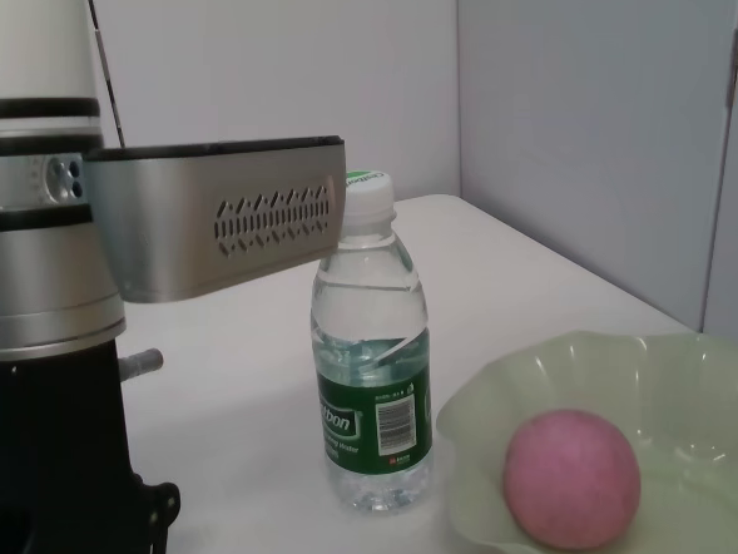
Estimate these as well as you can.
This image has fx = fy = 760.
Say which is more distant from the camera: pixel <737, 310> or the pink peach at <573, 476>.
pixel <737, 310>
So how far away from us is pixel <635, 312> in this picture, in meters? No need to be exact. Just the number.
0.60
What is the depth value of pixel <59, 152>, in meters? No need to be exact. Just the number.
0.25
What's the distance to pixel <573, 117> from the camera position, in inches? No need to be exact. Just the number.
26
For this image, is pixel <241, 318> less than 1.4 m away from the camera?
yes
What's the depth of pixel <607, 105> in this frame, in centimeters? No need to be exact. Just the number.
61
